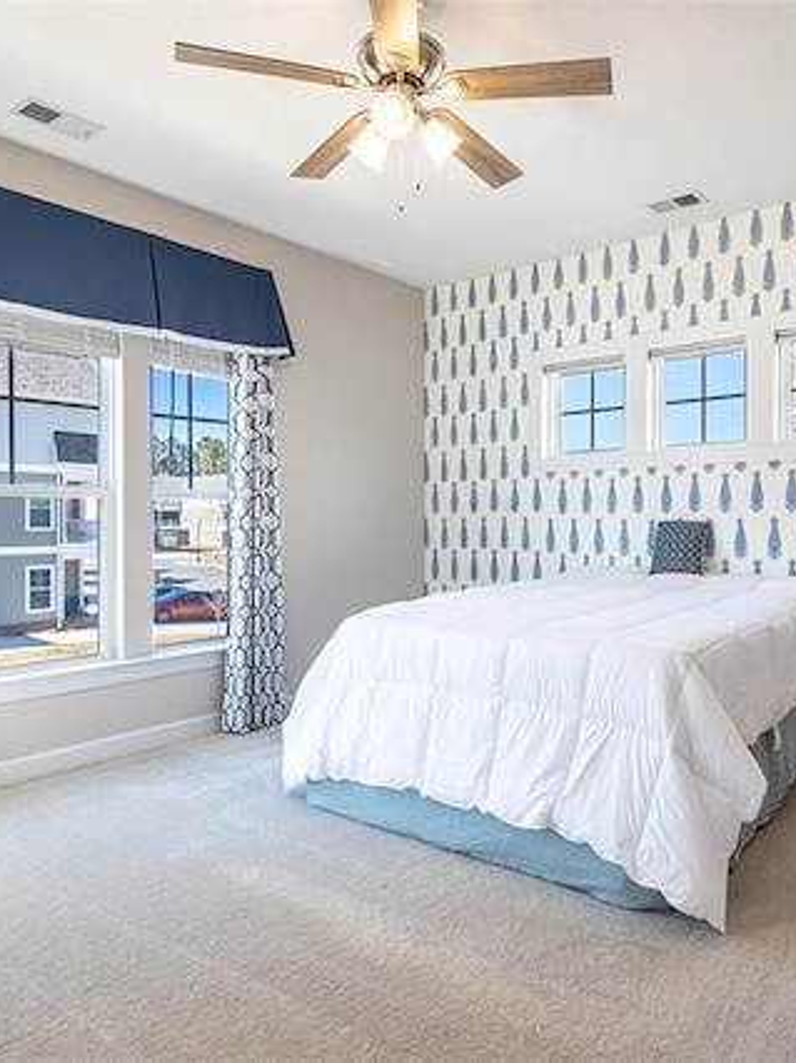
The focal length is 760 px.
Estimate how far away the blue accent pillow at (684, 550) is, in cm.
407.4
